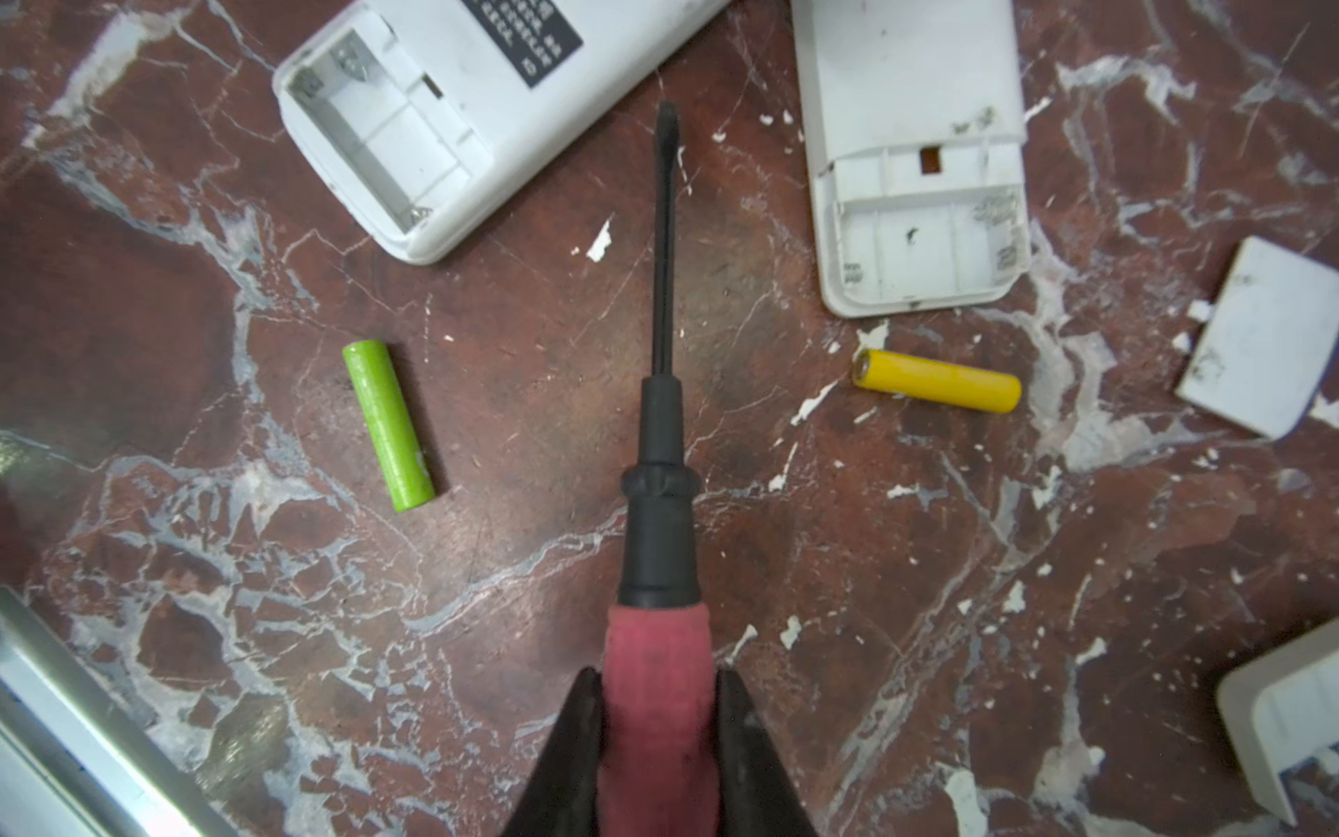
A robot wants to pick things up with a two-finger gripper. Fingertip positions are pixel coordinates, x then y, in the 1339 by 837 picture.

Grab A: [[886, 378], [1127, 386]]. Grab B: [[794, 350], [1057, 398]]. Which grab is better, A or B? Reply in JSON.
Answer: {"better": "B", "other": "finger_hits_object"}

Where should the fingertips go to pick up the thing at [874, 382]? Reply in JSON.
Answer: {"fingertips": [[794, 374], [1055, 392]]}

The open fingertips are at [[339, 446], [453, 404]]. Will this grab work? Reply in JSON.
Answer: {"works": true}

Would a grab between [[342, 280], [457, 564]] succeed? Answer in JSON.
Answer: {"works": true}

